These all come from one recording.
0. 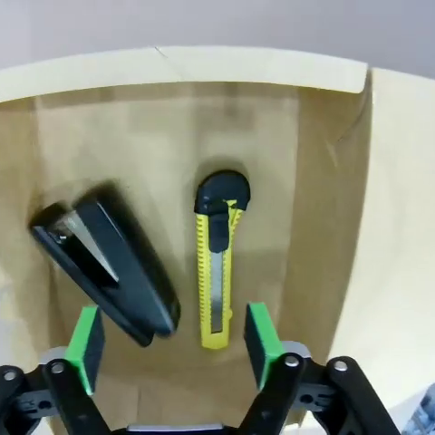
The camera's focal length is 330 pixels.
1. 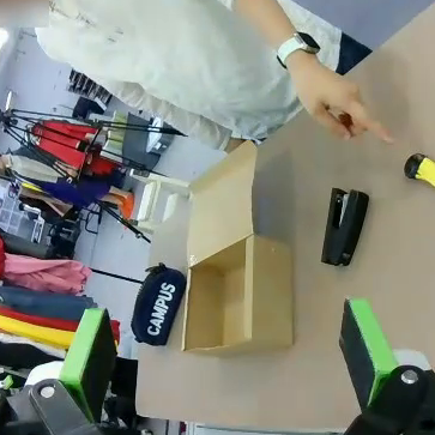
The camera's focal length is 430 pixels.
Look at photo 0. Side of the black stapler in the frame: left.
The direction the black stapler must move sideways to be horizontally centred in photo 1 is left.
